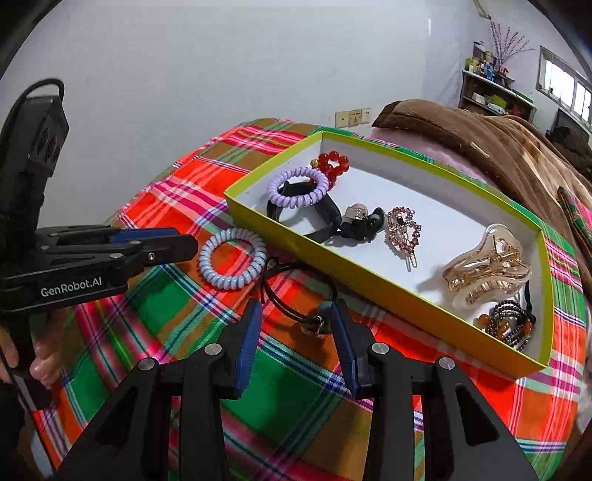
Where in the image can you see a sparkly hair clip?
(403, 228)

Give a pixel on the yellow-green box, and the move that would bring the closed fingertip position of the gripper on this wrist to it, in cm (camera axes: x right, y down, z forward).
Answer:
[370, 287], offset (4.3, -1.4, -0.3)

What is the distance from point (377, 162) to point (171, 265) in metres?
0.23

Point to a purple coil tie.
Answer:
[298,187]

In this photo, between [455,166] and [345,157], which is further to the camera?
[455,166]

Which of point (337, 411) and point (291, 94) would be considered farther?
point (291, 94)

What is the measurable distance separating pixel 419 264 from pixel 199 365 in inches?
6.13

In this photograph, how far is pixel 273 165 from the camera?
204mm

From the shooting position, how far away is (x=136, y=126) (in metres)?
0.55

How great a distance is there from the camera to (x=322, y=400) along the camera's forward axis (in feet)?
0.34

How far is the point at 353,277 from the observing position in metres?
0.13

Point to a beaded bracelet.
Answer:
(507,326)

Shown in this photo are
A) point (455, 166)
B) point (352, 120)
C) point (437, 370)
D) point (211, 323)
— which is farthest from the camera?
point (352, 120)

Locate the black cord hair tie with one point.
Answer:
(296, 292)

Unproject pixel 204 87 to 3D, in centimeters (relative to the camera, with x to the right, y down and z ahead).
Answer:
(-30.8, -55.3, 59.1)

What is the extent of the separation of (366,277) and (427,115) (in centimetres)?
39.1

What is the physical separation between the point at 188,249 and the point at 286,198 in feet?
0.26

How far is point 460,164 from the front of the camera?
272mm

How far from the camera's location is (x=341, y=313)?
0.344 feet

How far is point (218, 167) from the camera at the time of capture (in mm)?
262

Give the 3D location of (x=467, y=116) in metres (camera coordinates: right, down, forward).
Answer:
(0.375, -0.286, 0.323)

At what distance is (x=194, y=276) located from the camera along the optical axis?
163 millimetres
